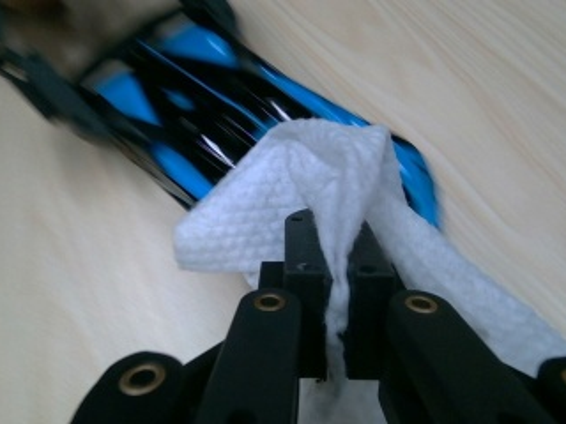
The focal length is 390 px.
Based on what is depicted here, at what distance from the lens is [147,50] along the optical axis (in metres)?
0.158

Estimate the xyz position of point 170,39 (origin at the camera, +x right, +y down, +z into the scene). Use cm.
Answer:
(-4.7, -7.2, 16.0)

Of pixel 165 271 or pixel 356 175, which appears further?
pixel 165 271

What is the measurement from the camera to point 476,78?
0.176 meters

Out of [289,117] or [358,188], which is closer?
[358,188]

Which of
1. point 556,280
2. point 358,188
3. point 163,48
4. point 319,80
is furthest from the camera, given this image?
point 319,80

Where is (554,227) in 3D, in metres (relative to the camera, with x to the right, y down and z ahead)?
(0.099, 0.005, 0.139)

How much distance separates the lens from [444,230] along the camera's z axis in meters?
0.142

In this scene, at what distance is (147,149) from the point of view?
13.8 cm

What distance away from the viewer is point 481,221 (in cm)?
14.2

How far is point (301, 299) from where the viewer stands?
0.237 feet

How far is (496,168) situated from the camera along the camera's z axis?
0.500 ft

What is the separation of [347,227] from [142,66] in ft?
0.387

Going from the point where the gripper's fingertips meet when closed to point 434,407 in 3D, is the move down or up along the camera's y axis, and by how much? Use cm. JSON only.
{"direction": "down", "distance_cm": 1.9}

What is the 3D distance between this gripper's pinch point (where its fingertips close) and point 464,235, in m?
0.064

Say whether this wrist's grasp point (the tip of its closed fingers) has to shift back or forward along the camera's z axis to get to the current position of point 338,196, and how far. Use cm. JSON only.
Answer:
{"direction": "back", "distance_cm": 2.7}

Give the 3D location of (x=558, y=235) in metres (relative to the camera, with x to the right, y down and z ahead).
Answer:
(0.099, 0.009, 0.137)

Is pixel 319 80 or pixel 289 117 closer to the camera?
pixel 289 117

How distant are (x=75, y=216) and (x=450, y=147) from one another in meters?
0.157

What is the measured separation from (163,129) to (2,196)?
0.084 metres

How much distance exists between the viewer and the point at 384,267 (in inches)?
2.85

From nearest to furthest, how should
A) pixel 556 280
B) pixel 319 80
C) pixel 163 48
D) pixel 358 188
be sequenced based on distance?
pixel 358 188, pixel 556 280, pixel 163 48, pixel 319 80

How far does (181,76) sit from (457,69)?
12.6cm

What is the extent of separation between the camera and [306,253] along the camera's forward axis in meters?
0.077

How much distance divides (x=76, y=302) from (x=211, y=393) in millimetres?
112

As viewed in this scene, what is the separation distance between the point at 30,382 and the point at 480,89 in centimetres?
21.1

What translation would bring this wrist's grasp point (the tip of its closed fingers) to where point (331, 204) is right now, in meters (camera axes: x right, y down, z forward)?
(0.002, -0.008, -0.027)
